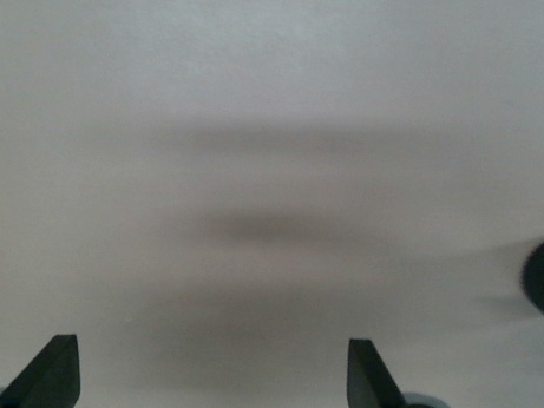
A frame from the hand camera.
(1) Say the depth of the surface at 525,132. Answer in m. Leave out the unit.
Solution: 0.467
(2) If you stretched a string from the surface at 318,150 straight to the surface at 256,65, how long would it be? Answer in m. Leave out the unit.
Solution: 0.105
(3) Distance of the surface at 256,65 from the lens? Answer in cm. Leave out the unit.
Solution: 44.2
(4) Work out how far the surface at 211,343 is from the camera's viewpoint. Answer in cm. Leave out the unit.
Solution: 53.2
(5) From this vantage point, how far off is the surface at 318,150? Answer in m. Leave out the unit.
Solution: 0.468
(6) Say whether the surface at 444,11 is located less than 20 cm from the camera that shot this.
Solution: no
